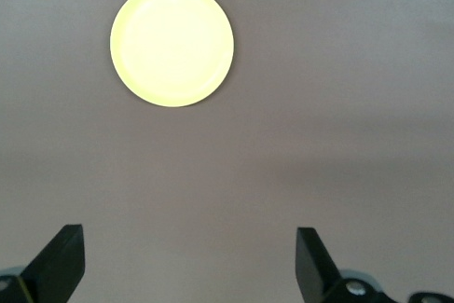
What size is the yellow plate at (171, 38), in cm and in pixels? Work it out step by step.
Physical size ≈ 18.5 cm
Edges: (127, 0), (215, 88)
Size in pixels = √((215 - 127)² + (88 - 0)²) = 124 px
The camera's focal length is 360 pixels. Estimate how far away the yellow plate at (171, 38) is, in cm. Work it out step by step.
Depth = focal length · physical size / size in pixels = 360 · 18.5 / 124 = 53.7 cm
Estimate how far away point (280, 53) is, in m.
0.57
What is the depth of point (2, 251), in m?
0.61
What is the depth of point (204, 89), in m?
0.56
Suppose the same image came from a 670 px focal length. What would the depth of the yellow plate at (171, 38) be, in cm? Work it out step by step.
Depth = focal length · physical size / size in pixels = 670 · 18.5 / 124 = 100.0 cm
